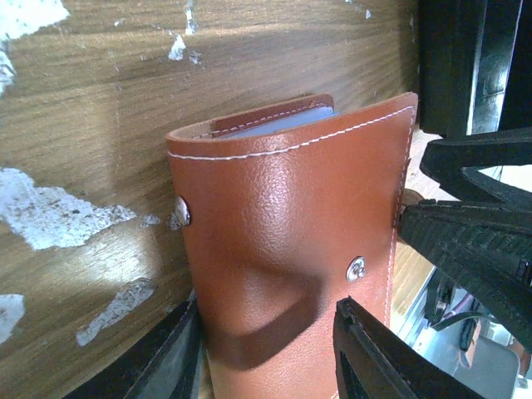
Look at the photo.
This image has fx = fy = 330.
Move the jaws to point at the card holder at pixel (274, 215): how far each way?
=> right: 0.1 cm, up: 3.9 cm
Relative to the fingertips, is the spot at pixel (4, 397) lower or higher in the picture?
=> lower
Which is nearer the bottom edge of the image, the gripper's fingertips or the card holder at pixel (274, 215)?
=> the gripper's fingertips
